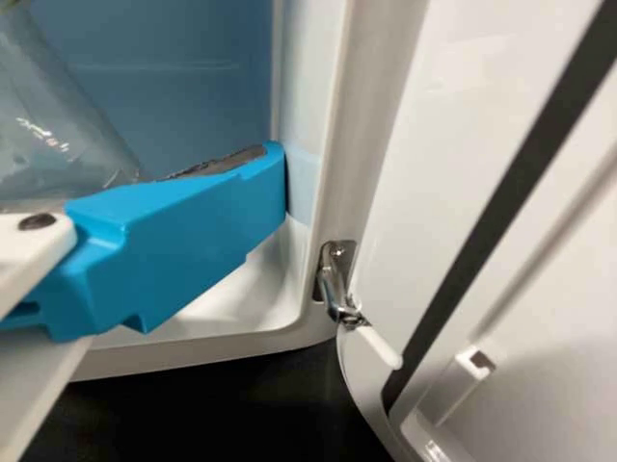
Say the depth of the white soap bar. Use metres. I can't see the white soap bar here.
Where along the depth axis is the surface at [152, 443], counting from the camera (metres)? The depth at the surface at [152, 443] is 0.164 metres.
What's the range from the camera to the metal hinge (metres)? In camera coordinates, the metal hinge has a depth of 0.141 metres.
